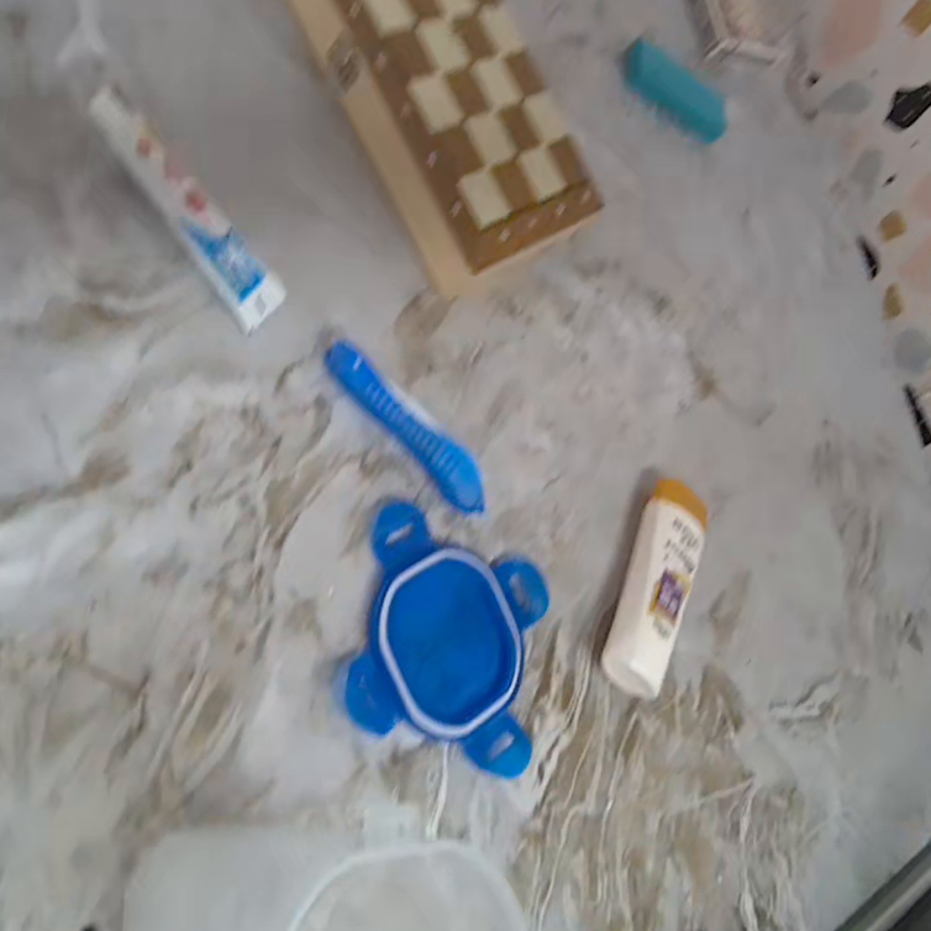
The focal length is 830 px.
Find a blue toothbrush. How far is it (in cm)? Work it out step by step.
Position in the image: (435, 448)
Endpoints: (334, 342), (484, 504)
Apparent size = sqrt((484 - 334)^2 + (504 - 342)^2) = 221 px
Physical size: about 10.6 cm
Depth = focal length * physical size / apparent size = 830 * 10.6 / 221 = 39.8 cm
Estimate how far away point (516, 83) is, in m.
0.473
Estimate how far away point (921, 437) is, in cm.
73.8
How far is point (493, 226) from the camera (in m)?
0.437
